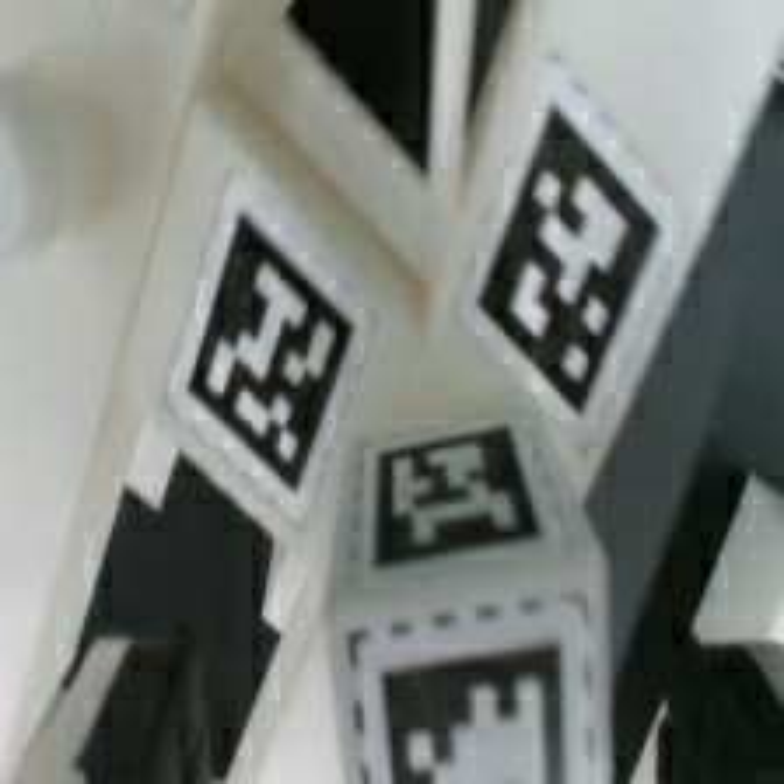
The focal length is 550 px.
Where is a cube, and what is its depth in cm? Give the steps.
Location: (470, 610)
Edges: (334, 598), (603, 598)
Apparent size = 603 - 334 = 269 px
Real size ≈ 3.1 cm
Depth = focal length · real size / apparent size = 550 · 3.1 / 269 = 6.3 cm
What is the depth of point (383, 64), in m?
0.174
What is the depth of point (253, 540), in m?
0.210
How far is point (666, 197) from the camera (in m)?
0.091
